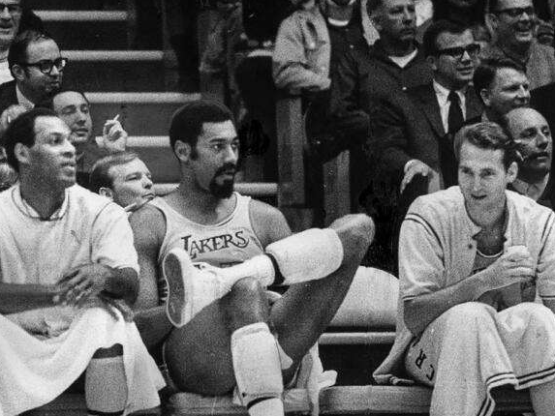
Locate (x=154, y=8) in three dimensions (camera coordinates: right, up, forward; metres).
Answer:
(-0.59, 0.96, 16.84)

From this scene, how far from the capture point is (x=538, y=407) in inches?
451

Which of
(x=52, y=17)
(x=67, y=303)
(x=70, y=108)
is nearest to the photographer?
(x=67, y=303)

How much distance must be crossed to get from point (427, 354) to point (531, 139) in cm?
284

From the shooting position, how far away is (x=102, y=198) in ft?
38.4

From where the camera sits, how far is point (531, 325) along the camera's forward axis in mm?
11436

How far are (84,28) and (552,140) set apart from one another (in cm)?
320

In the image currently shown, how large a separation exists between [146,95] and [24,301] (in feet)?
15.9

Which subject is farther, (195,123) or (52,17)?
(52,17)

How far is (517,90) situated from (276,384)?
413 cm

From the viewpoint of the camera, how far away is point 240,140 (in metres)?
15.4

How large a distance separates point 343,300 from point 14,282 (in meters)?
1.28

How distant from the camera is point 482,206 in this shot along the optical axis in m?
12.0

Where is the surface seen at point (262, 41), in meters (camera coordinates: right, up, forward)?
(-0.06, 0.73, 15.48)

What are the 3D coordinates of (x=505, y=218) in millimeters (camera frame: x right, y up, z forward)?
(785, -35, 12134)

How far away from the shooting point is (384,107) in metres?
14.6

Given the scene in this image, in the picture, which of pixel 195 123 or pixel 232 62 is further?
pixel 232 62

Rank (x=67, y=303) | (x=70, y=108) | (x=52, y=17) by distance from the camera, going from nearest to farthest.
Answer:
(x=67, y=303)
(x=70, y=108)
(x=52, y=17)

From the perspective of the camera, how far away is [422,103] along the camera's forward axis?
48.6 feet

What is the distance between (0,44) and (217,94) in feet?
3.98

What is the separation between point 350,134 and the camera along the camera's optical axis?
14472 mm

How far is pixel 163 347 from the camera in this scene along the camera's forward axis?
11.8m

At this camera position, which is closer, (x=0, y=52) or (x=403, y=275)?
(x=403, y=275)
